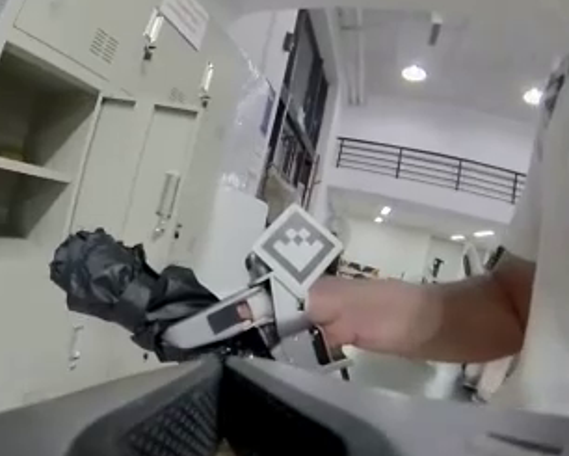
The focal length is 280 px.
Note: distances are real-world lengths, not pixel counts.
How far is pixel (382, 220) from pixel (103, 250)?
672.9 centimetres
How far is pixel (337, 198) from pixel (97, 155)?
645.3 centimetres
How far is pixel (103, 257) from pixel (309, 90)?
552.8 centimetres
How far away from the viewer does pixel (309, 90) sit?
506.7 centimetres
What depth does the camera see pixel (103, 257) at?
24.4 centimetres
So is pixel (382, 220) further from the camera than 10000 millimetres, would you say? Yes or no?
No
